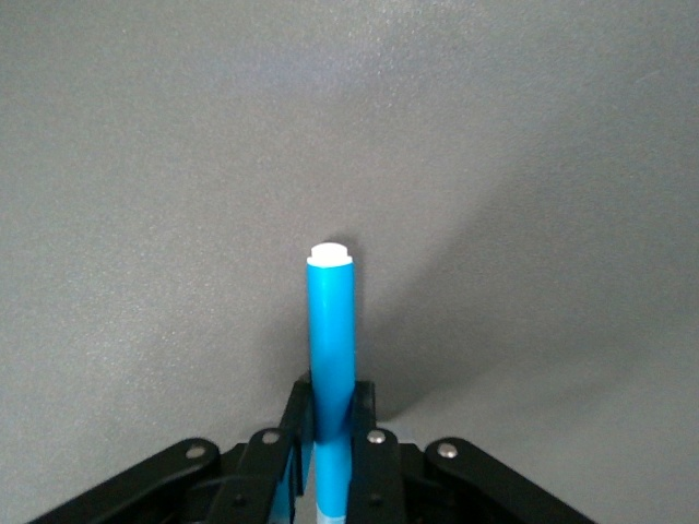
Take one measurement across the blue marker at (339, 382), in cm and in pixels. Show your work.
Physical size: about 1.4 cm
Edge pixels: (312, 383), (354, 382)
Apparent size = sqrt((354 - 312)^2 + (383 - 382)^2) = 42 px
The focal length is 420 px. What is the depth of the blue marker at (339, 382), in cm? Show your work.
Depth = focal length * physical size / apparent size = 420 * 1.4 / 42 = 14.0 cm
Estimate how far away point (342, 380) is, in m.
0.143
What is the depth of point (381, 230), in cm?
14.5
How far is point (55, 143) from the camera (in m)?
0.139
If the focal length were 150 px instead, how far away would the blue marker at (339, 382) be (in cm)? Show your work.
Depth = focal length * physical size / apparent size = 150 * 1.4 / 42 = 5.0 cm
